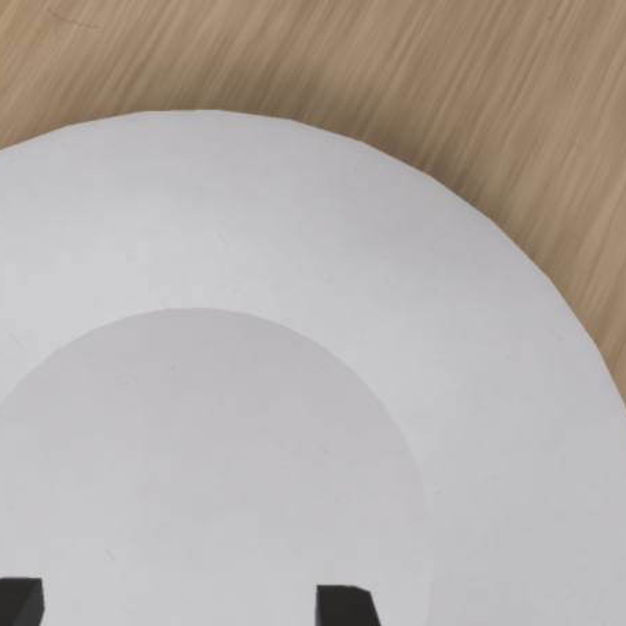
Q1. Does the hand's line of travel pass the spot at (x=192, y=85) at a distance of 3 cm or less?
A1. no

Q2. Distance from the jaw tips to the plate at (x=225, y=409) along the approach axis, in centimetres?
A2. around 8.3 cm

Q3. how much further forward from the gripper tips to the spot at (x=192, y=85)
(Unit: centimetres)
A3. around 12.8 cm

